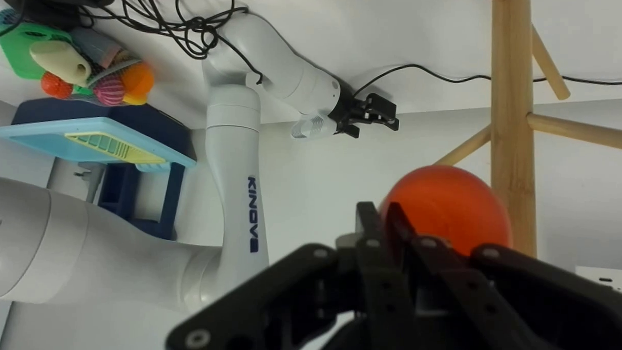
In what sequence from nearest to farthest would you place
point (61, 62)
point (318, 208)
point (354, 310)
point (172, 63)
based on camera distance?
point (354, 310)
point (61, 62)
point (172, 63)
point (318, 208)

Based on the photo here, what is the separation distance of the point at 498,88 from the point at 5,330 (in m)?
1.424

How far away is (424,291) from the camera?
0.114 meters

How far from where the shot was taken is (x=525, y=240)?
20.8cm

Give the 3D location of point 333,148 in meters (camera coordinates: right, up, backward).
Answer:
(0.049, 0.059, -0.828)

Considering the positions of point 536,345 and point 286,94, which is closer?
point 536,345

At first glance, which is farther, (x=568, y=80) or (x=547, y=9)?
(x=568, y=80)

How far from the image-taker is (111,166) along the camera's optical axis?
1016 millimetres

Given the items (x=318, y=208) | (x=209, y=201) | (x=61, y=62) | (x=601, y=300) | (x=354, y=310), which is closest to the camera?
(x=601, y=300)

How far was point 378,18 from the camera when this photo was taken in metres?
0.490

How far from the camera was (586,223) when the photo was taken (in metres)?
0.610

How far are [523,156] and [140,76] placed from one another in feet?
2.100

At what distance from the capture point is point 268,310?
95 mm

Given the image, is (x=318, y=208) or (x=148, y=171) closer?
(x=318, y=208)

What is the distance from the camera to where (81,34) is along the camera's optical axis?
0.564 meters

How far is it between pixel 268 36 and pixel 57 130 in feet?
1.868

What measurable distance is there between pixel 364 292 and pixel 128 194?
3.344 ft

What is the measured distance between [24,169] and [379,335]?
128.7cm

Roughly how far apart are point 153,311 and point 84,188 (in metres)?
0.420

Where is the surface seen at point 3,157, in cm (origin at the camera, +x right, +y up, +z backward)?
(-82.7, 4.7, -100.4)

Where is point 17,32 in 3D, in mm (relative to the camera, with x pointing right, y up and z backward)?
(-410, 200, -524)

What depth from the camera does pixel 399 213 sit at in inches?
6.05

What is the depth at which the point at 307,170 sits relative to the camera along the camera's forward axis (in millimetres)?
841
